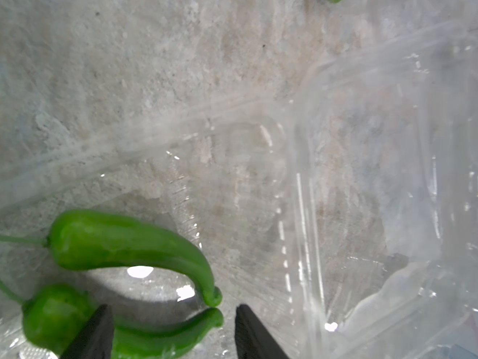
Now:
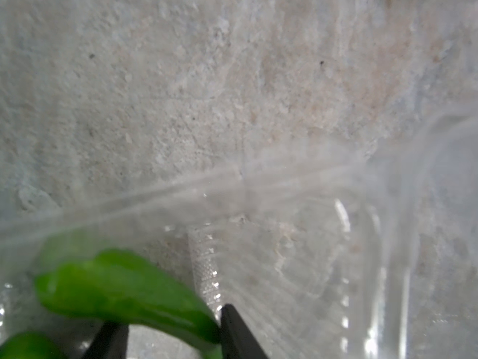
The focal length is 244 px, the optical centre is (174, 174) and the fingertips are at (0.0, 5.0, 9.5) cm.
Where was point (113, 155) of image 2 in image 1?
[112, 96]
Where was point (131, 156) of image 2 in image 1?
[126, 98]
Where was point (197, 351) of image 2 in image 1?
[186, 276]
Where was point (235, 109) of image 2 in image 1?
[203, 72]
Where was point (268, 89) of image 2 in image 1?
[227, 60]
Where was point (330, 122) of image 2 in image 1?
[271, 92]
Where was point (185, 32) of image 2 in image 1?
[167, 7]
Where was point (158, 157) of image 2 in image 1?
[146, 102]
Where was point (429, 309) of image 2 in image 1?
[344, 248]
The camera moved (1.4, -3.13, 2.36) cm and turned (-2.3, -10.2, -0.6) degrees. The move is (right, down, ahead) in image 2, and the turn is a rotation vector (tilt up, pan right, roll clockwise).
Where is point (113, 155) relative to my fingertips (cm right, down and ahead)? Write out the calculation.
In image 1: (112, 96)
Lens distortion: small
With the camera's turn undone = (112, 96) rotated by (2.3, 10.2, 0.6) degrees = (157, 87)
Parallax in y = 87 - 155 = -68 px
Pixels from centre = 87 - 174 = -87 px
Depth = (focal length * move down - pixels from centre * move ahead) / parallax = (244 * (-3.13) - (-87) * 2.36) / (-68) = (-763.72 - (-205.32)) / (-68) = -558.4 / (-68) = 8.2 cm
Right of the camera = (x - centre x) * depth / focal length = (113 - 174) * 8.2 / 244 = -2.0 cm
Down from the camera = (y - centre y) * depth / focal length = (155 - 174) * 8.2 / 244 = -0.6 cm
From the fingertips = (right, down, depth) - fingertips = (-2.0, -0.6, 8.2) - (0.0, 5.0, 9.5) = (-2.0, -5.6, -1.3) cm
Between the fingers? no
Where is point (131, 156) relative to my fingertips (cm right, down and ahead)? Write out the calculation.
In image 1: (126, 98)
Lens distortion: small
With the camera's turn undone = (126, 98) rotated by (2.3, 10.2, 0.6) degrees = (171, 88)
Parallax in y = 88 - 156 = -68 px
Pixels from centre = 88 - 174 = -86 px
Depth = (focal length * move down - pixels from centre * move ahead) / parallax = (244 * (-3.13) - (-86) * 2.36) / (-68) = (-763.72 - (-202.96)) / (-68) = -560.76 / (-68) = 8.2 cm
Right of the camera = (x - centre x) * depth / focal length = (131 - 174) * 8.2 / 244 = -1.4 cm
Down from the camera = (y - centre y) * depth / focal length = (156 - 174) * 8.2 / 244 = -0.6 cm
From the fingertips = (right, down, depth) - fingertips = (-1.4, -0.6, 8.2) - (0.0, 5.0, 9.5) = (-1.4, -5.6, -1.3) cm
Between the fingers? no
